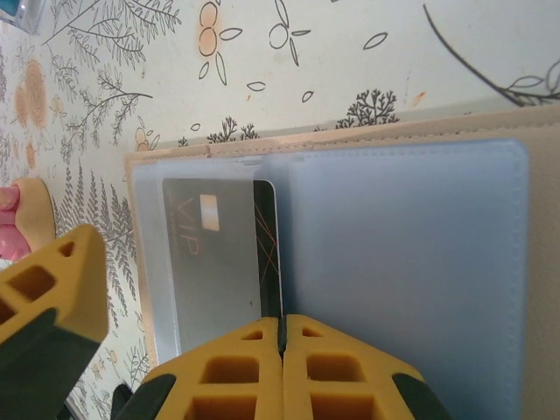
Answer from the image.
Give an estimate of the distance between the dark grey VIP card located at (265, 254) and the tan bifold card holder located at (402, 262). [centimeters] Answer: ~3.9 centimeters
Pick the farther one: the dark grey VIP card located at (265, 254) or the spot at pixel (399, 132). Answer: the dark grey VIP card located at (265, 254)
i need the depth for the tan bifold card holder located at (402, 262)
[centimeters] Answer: ~7.8 centimeters
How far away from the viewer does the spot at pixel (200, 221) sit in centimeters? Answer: ~12.1 centimeters
